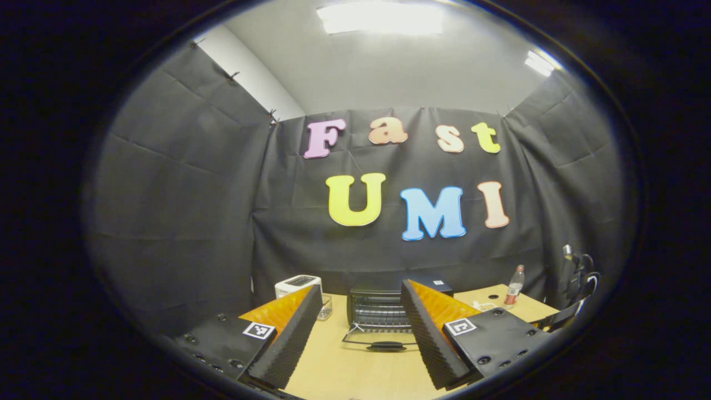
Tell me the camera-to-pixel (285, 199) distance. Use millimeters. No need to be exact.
1099
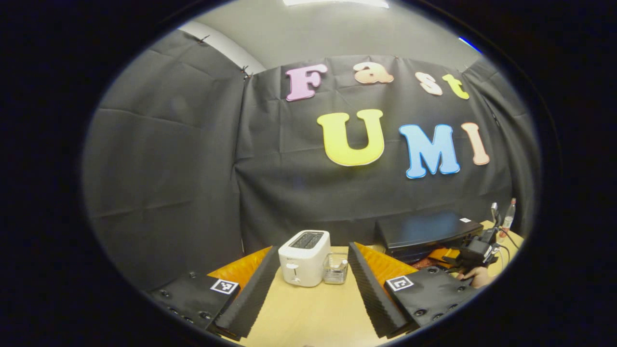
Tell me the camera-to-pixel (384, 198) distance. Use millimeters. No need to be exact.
700
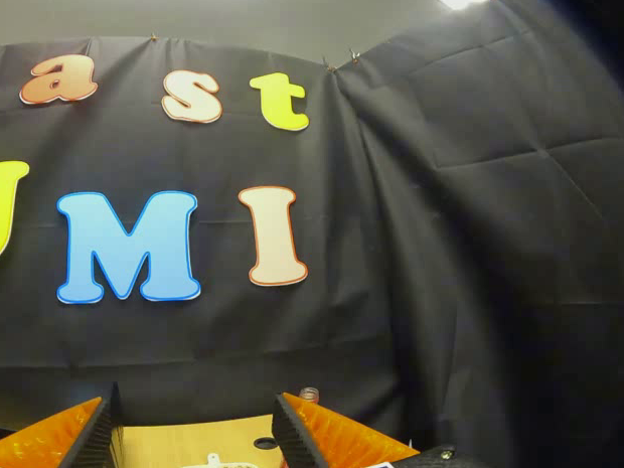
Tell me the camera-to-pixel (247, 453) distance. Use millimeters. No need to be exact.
469
